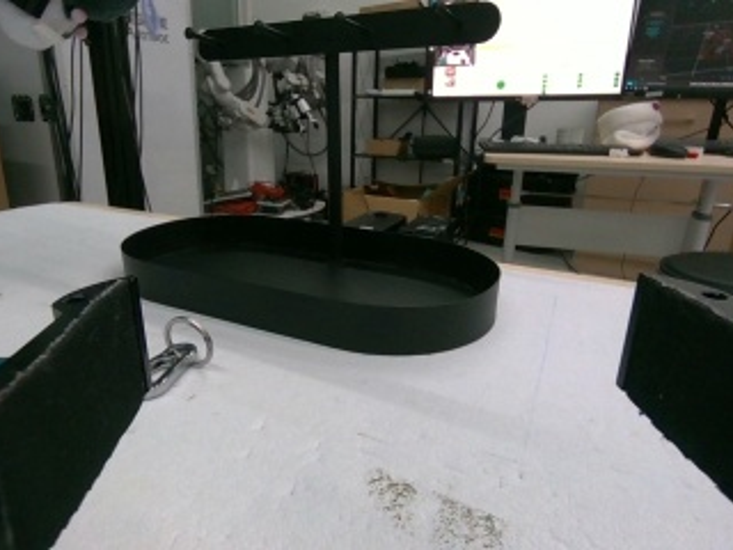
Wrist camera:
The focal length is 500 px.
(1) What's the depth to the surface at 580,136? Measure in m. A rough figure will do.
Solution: 1.7 m
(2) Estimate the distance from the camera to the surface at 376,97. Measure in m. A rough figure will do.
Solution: 3.2 m
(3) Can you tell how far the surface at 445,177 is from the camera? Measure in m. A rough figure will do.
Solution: 3.3 m
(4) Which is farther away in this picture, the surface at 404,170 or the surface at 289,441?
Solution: the surface at 404,170
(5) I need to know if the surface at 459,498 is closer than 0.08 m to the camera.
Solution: nope
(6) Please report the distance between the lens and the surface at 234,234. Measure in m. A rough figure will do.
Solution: 0.5 m
